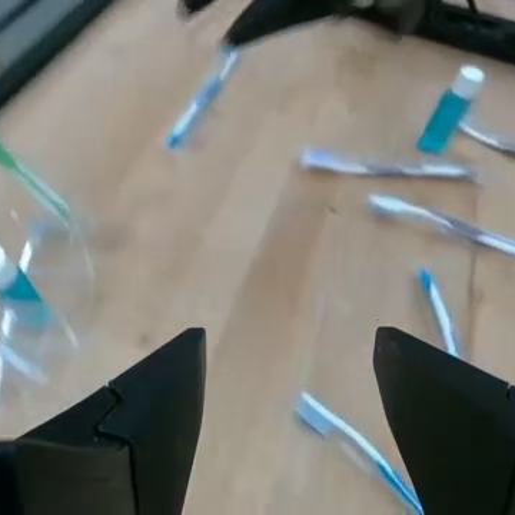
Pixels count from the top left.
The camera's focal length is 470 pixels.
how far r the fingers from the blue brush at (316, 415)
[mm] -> 244
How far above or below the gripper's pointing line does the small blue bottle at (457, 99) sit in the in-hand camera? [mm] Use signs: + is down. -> -51
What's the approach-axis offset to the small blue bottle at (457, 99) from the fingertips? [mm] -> 373
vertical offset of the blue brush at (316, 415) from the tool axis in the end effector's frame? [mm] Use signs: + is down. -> 162
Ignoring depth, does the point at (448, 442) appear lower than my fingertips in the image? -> yes
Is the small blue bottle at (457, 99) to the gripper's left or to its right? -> right
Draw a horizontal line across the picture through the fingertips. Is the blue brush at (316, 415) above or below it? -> below
